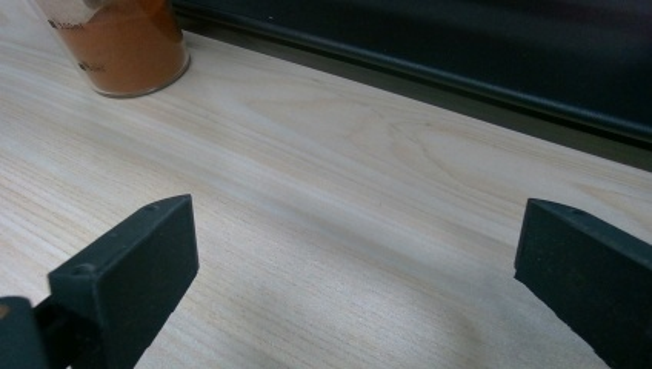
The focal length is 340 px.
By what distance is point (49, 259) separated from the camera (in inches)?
6.17

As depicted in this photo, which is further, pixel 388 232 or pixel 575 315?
pixel 388 232

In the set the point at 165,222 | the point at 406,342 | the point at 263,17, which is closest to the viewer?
the point at 165,222

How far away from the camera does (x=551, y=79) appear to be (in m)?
0.205

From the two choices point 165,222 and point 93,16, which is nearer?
point 165,222

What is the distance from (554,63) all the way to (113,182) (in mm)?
280

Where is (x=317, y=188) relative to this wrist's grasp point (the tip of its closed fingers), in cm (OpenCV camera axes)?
(-1.3, -0.4, 6.8)

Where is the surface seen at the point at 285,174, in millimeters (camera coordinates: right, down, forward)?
(-22, -5, 187)

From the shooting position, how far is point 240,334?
135 millimetres

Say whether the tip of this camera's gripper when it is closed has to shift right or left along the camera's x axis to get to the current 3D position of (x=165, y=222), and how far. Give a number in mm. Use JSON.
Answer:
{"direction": "left", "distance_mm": 44}

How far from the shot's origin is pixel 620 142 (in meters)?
0.194

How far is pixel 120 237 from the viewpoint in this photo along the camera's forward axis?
0.067 metres

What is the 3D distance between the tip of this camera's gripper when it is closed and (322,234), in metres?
0.055

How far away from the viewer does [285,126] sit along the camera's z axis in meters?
0.212

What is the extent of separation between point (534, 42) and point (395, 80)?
0.328ft

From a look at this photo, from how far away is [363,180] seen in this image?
0.603 feet

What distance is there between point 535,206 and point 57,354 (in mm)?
104

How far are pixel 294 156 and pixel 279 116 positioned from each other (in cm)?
3.8

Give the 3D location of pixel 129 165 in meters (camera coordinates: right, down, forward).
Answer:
(-0.113, -0.011, 0.193)

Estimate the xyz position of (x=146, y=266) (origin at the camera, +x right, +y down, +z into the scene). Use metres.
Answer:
(-0.036, 0.017, 0.068)

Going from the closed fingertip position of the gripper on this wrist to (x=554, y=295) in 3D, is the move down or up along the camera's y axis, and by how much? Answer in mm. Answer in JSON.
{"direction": "down", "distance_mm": 21}

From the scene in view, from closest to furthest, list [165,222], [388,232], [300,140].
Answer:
[165,222], [388,232], [300,140]

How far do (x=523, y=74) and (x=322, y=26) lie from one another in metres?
0.139

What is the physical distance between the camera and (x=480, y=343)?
0.131 metres

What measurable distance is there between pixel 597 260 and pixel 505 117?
0.164 m

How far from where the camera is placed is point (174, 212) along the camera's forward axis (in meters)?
0.078

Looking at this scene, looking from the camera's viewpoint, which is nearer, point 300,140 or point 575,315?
point 575,315
